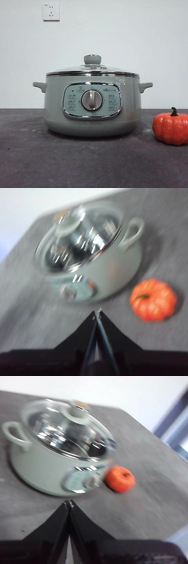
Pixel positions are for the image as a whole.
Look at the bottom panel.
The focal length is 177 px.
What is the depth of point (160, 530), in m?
0.471
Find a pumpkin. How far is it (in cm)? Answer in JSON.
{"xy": [120, 479], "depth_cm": 50.3}
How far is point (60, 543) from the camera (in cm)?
9.3
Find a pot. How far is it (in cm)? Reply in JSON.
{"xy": [42, 470], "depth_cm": 36.1}
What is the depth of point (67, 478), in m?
0.358
